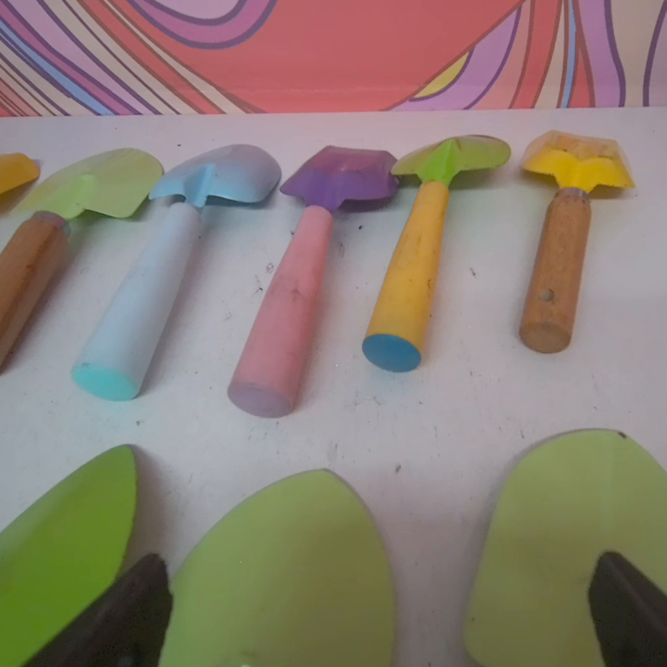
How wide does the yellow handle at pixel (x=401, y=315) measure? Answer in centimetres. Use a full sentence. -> The yellow handle at pixel (x=401, y=315) measures 2.1 cm across.
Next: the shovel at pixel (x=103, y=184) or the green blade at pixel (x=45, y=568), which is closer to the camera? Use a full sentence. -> The nearer to the camera, of the shovel at pixel (x=103, y=184) and the green blade at pixel (x=45, y=568), is the green blade.
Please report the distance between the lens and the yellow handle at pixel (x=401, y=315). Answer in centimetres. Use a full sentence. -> The distance from the camera to the yellow handle at pixel (x=401, y=315) is 18.3 cm.
